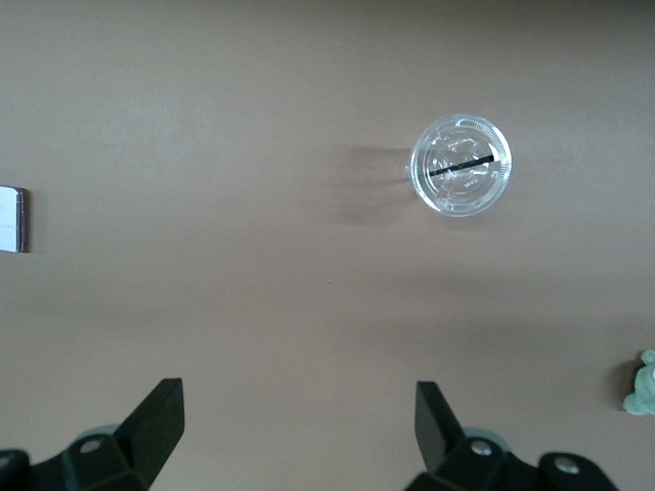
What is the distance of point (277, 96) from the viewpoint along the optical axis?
1.673ft

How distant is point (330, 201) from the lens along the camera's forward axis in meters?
0.530

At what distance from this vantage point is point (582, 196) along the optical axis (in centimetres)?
53.1

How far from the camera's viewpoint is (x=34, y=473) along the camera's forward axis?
102 millimetres

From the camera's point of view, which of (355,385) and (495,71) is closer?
(495,71)

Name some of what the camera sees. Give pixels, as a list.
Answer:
- grey-green plush (645, 385)

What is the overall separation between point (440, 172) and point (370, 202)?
0.468 ft

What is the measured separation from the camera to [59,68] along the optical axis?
0.503 meters

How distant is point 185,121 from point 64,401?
438 millimetres

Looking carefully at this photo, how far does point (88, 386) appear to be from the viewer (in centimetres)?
56.4

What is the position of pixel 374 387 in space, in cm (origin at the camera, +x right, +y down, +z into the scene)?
(6.3, 20.1, 56.7)

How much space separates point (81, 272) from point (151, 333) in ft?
0.418

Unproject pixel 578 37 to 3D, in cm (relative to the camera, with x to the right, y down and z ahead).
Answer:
(31.8, -26.9, 50.2)

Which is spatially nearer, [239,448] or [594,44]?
[594,44]

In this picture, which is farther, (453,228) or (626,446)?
(626,446)

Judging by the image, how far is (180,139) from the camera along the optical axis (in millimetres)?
517

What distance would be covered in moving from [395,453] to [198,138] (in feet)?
1.729

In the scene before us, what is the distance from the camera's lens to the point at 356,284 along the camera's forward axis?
1.791 feet
